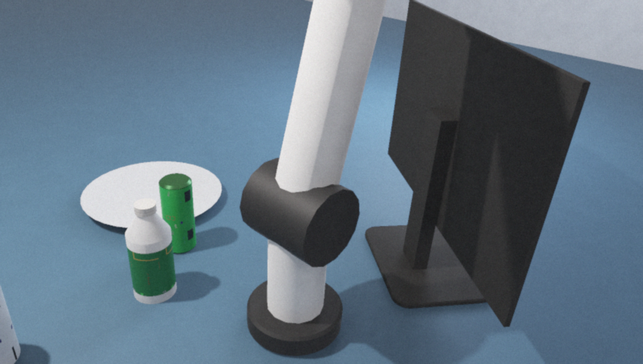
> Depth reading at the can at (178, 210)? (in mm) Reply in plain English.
I'd estimate 802 millimetres.
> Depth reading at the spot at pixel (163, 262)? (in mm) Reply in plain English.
I'd estimate 711 millimetres.
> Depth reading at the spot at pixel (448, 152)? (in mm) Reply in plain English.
I'd estimate 733 millimetres.
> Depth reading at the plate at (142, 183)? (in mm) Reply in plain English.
I'd estimate 1046 millimetres.
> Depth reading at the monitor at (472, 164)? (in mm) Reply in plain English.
I'd estimate 673 millimetres.
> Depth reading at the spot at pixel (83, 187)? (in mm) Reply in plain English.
I'd estimate 1021 millimetres.
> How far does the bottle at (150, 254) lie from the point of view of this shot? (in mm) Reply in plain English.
Close to 693 millimetres.
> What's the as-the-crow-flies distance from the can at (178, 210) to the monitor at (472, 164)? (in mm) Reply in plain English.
465 millimetres or so.
